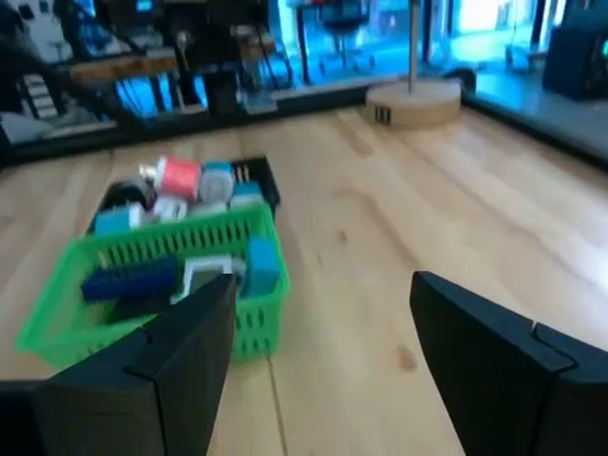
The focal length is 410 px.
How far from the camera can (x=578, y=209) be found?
0.371 meters

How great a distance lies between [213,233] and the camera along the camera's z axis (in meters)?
0.319

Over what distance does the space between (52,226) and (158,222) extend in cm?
19.5

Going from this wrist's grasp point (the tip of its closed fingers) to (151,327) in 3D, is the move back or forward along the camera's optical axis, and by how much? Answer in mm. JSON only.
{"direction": "back", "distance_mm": 36}

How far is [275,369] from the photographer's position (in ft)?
0.839

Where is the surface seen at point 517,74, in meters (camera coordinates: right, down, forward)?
(1.967, -1.419, 3.828)

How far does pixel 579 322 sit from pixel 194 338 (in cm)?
27.3

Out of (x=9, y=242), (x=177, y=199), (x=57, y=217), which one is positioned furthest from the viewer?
(x=57, y=217)

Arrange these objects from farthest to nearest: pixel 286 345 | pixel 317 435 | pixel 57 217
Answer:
pixel 57 217, pixel 286 345, pixel 317 435

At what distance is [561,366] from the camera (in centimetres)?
6.1

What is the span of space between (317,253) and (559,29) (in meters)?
3.567

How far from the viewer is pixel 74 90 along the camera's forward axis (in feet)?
1.977

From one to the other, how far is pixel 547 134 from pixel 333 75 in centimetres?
387.9

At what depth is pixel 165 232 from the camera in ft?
1.024

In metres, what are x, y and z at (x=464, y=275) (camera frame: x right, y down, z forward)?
(0.120, 0.036, 0.313)

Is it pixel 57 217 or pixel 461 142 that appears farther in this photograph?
pixel 461 142

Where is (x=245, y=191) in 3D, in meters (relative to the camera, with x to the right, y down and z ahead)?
(-0.056, -0.034, 0.394)

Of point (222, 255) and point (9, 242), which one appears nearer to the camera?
point (222, 255)

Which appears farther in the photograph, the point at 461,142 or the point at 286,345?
the point at 461,142

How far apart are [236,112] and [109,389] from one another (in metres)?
0.667

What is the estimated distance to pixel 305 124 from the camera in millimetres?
653

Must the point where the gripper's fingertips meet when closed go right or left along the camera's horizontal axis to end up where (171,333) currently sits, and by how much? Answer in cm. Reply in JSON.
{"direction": "left", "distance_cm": 3.1}

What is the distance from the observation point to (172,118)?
69.4 centimetres

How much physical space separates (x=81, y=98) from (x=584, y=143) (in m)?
0.663

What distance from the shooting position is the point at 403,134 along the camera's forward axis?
569mm

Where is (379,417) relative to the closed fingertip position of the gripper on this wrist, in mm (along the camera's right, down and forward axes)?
(32, 83, 113)

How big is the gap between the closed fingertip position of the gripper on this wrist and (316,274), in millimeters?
224
